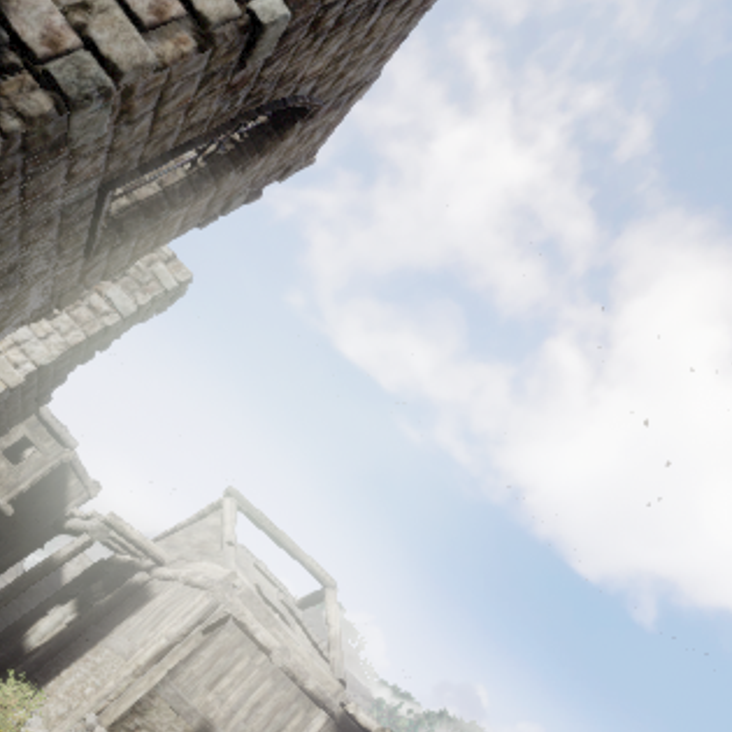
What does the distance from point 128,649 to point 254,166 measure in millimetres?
13283

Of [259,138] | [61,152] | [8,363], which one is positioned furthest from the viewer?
[8,363]

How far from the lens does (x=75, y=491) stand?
31183 millimetres

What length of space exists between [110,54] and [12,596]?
63.0ft

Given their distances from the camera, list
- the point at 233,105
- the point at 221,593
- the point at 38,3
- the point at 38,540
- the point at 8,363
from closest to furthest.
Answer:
the point at 38,3 < the point at 233,105 < the point at 8,363 < the point at 221,593 < the point at 38,540

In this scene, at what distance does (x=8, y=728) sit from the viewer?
15933mm

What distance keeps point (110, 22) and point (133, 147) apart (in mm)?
1493

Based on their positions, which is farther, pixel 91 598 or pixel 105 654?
pixel 91 598

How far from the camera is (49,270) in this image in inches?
375

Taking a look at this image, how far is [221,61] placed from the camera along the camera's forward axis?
23.0 feet

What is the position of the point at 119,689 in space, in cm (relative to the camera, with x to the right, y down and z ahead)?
(-556, 759, 1773)

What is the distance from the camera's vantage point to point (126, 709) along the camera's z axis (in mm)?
16548

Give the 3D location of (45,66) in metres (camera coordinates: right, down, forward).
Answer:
(-2.18, -2.07, 5.98)

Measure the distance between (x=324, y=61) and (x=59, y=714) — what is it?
16.1 meters

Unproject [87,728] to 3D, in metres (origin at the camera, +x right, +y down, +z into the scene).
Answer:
(-5.71, 7.70, 16.09)

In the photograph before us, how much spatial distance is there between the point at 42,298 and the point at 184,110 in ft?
13.5

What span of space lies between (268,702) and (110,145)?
16.8m

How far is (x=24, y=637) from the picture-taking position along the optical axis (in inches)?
927

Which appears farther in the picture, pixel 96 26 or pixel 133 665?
pixel 133 665

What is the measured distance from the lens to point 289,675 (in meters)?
20.3

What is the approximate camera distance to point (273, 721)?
65.1ft

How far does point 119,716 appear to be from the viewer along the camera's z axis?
16.5 meters

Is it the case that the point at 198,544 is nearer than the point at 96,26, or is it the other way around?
the point at 96,26
